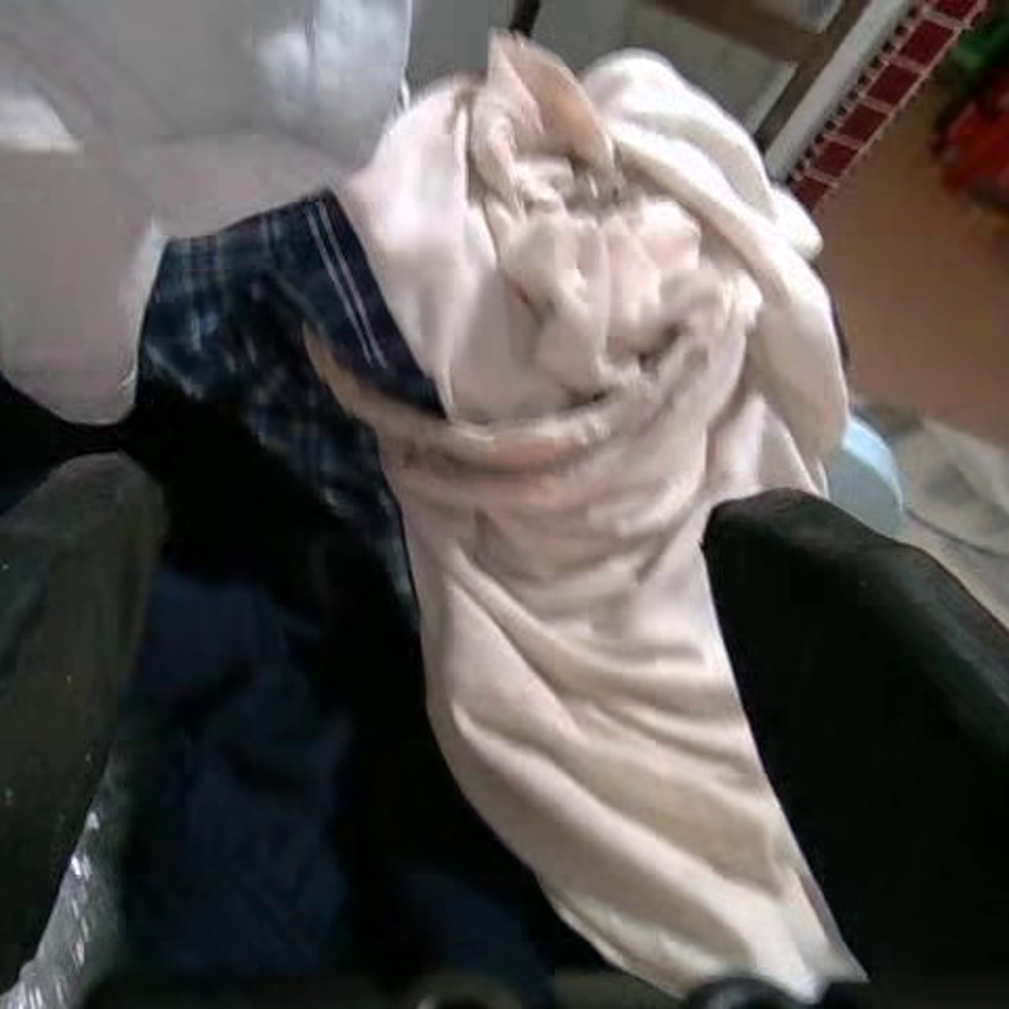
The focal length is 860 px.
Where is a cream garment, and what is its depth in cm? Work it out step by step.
Position in the image: (604, 293)
Opposite edges: (571, 77), (590, 938)
Span in pixels = √((590 − 571)² + (938 − 77)²) = 861 px
Physical span ≈ 22.7 cm
Depth = focal length × physical span / span in pixels = 860 × 22.7 / 861 = 22.7 cm
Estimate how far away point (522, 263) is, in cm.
21.3
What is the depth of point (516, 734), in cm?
20.6
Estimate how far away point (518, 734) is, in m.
0.206
